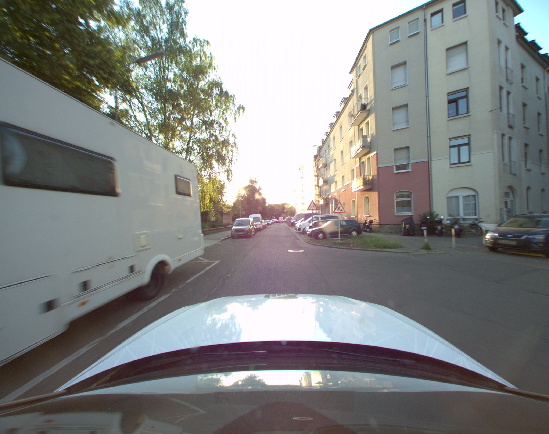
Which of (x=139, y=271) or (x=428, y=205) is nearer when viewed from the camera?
(x=139, y=271)

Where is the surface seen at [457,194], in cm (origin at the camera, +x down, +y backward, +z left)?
(-160, -1527, -1334)

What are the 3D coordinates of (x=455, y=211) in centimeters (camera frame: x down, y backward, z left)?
(-31, -1549, -1338)

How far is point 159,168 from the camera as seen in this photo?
444 centimetres

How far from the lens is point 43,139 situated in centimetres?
230

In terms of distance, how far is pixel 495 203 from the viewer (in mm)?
14061

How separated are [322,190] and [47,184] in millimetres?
41801

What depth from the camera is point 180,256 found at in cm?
507

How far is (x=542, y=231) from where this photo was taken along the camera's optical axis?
24.1ft

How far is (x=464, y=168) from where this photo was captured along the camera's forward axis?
1491cm

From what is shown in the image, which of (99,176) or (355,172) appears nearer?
(99,176)

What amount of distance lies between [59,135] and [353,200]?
24.9 meters

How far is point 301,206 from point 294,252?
55.9 meters

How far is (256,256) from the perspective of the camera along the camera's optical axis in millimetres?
8758

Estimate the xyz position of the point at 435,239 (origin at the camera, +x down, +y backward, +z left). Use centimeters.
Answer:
(143, -1271, -973)

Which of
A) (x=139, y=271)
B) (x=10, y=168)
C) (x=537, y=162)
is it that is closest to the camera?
(x=10, y=168)

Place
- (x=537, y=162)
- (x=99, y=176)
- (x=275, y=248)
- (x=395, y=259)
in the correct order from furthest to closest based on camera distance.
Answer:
1. (x=537, y=162)
2. (x=275, y=248)
3. (x=395, y=259)
4. (x=99, y=176)

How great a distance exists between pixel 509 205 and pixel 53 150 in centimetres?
2372

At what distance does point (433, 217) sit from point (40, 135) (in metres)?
19.7

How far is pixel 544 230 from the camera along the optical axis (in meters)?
7.38

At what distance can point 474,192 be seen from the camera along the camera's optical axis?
1479cm

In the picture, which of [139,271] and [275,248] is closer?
[139,271]

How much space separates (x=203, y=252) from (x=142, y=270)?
110 inches
